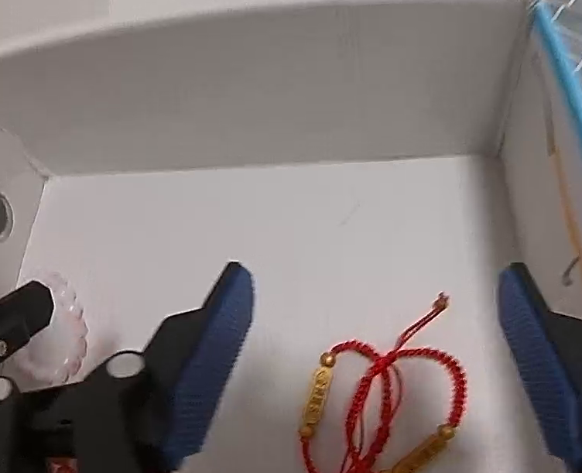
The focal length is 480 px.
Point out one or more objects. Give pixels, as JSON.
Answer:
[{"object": "pink bracelet", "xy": [68, 331]}]

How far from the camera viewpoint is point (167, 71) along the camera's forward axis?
23.4 centimetres

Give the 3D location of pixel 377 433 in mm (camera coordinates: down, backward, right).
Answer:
(97, -215, 37)

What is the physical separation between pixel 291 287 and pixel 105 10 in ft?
1.132

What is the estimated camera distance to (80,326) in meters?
0.264

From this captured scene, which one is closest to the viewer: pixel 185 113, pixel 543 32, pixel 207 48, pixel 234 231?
pixel 543 32

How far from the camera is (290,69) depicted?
227 mm

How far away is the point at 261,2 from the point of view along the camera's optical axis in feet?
0.640

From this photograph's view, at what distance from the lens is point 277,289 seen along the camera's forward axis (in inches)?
10.31

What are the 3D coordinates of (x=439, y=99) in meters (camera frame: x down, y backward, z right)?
(-0.072, -0.237, 0.078)

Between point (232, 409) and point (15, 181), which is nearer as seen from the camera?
point (232, 409)

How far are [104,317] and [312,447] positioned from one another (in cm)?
14.3

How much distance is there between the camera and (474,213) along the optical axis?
258 millimetres

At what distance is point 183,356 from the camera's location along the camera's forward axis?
8.6 centimetres

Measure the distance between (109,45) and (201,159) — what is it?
0.332ft

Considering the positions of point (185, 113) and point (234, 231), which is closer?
point (185, 113)

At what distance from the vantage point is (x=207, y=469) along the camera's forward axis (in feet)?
0.735

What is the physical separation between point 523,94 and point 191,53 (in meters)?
0.167
